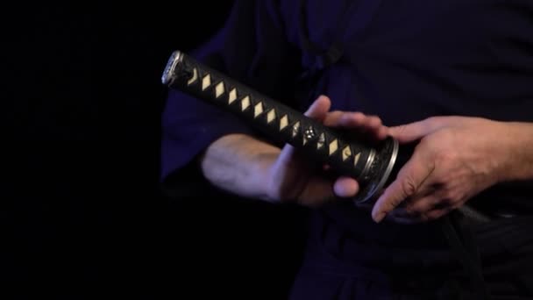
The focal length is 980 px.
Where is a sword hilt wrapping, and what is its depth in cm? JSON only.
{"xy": [284, 123], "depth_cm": 102.3}
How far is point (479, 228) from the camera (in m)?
1.187
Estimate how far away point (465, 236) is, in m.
1.124
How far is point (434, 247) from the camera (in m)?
1.230
